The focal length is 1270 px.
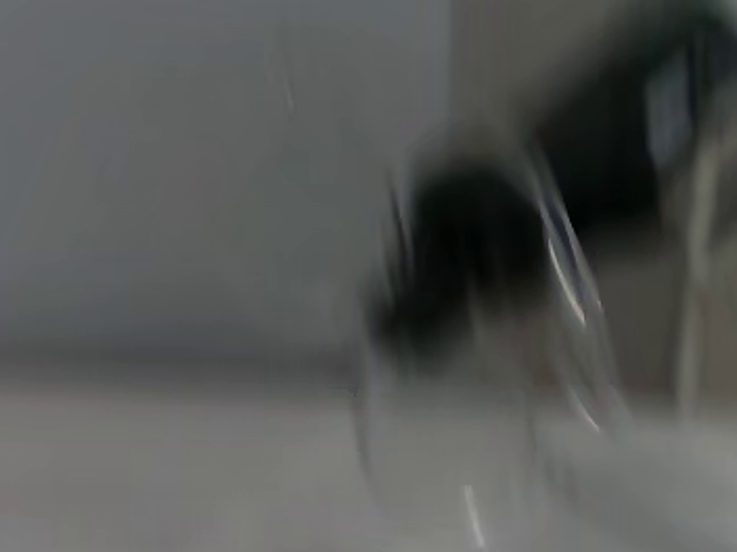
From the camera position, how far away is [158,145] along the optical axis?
0.735 meters

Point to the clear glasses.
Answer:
[495, 346]

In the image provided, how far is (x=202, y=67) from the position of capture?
0.716 metres

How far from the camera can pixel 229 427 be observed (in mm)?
658

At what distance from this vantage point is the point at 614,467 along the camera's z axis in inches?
25.21

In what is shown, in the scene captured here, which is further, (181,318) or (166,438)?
(181,318)

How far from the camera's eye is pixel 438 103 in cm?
74.2

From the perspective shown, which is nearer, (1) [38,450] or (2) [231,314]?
(1) [38,450]

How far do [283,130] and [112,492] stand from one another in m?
0.241

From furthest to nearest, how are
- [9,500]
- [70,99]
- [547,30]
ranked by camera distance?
[547,30]
[70,99]
[9,500]

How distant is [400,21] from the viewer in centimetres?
71.5

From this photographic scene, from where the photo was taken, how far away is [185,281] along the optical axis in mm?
772

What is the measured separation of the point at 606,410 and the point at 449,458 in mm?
100

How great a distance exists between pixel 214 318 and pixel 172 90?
0.146 m

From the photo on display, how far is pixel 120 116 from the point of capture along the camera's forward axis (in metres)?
0.725

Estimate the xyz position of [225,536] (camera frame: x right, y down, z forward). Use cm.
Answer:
(-6.5, 11.9, 58.2)

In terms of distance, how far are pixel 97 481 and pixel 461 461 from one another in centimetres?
17.8

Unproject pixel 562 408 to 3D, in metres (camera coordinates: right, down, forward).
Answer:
(0.101, 0.069, 0.686)
